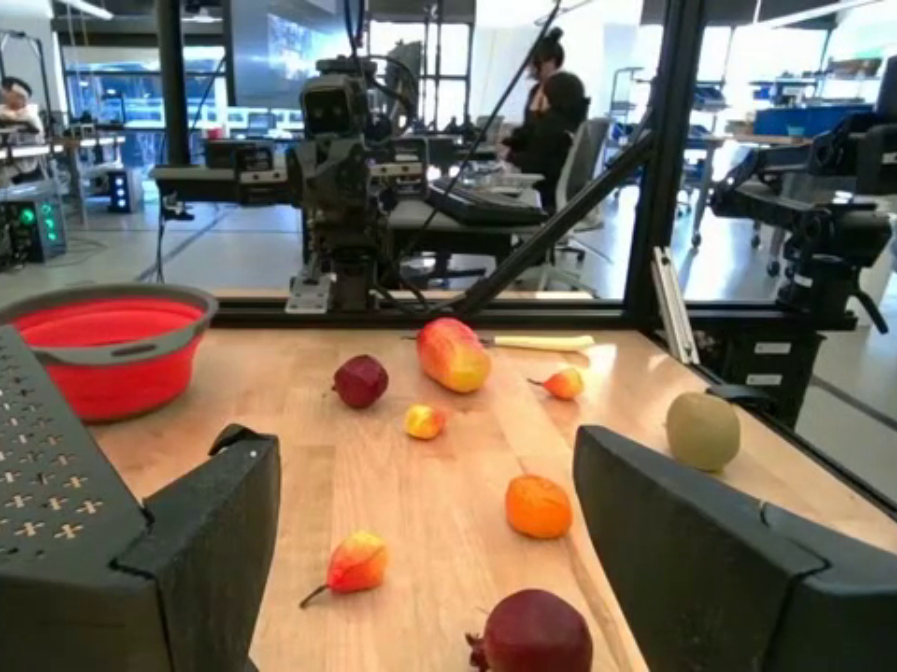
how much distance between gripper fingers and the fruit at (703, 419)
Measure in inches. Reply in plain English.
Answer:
It measures 16.7 in.
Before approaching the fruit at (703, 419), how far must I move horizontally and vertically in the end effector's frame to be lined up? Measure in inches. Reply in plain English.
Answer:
The gripper should go 9.5 in right and 6.1 in down.
